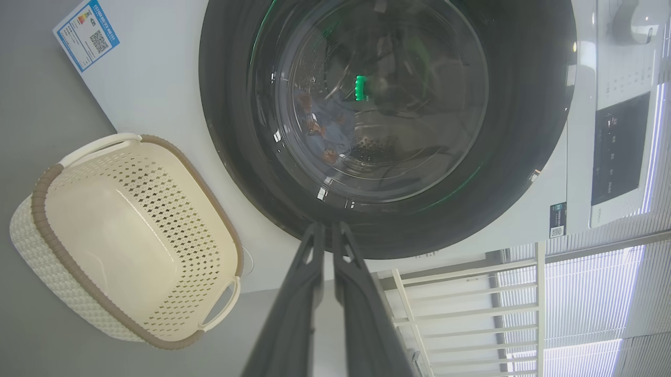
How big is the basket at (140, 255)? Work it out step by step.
Actual size: about 28.8 cm
Edges: (65, 157), (201, 335)
Apparent size = sqrt((201 - 65)^2 + (335 - 157)^2) = 224 px
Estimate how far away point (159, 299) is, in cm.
45.9
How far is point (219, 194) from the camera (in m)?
0.47
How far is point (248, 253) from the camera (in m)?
0.53
